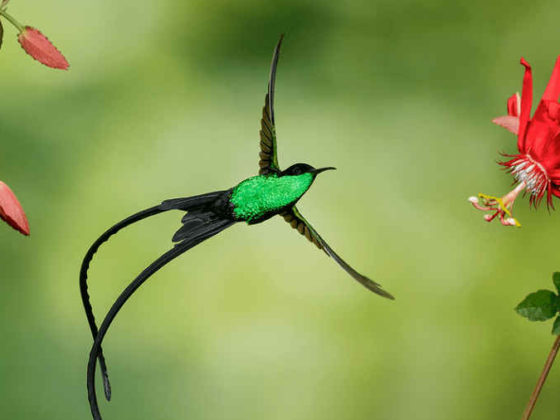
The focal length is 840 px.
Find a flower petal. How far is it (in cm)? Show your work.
Pixel: (525, 104)
Edges: (521, 151), (524, 59)
Size in pixels = √((524 − 521)² + (151 − 59)²) = 92 px
Real size ≈ 4.2 cm
Depth = focal length × real size / size in pixels = 840 × 4.2 / 92 = 38.3 cm
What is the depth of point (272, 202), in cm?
36.6
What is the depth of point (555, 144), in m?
0.37
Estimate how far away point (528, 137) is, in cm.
38.5
